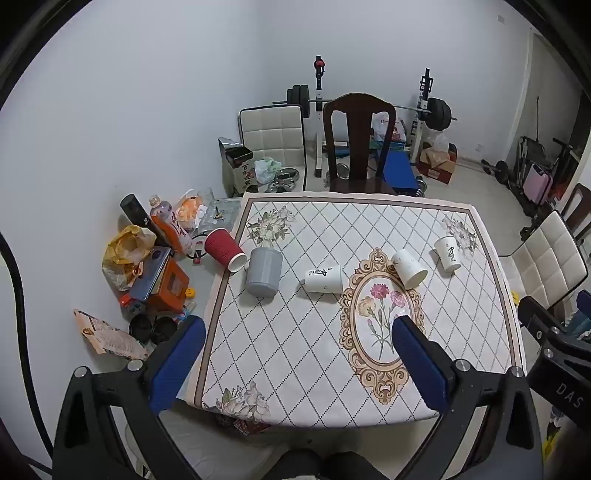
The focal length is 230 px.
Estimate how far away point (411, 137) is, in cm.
185.4
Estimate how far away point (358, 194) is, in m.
0.733
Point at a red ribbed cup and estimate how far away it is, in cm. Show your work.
Position in the image: (225, 250)
Opposite edges: (210, 232), (239, 270)
Size in the image = √((239 − 210)² + (270 − 232)²) = 48 px
Actual size ≈ 12.6 cm
Depth = focal length × actual size / size in the image = 230 × 12.6 / 48 = 60.4 cm
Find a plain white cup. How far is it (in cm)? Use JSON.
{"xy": [409, 268], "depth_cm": 48.6}
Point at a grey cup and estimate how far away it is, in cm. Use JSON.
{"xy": [263, 271], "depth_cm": 50.1}
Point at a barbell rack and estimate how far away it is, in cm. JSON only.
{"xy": [424, 110], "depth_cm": 146.6}
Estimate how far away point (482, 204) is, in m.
1.638
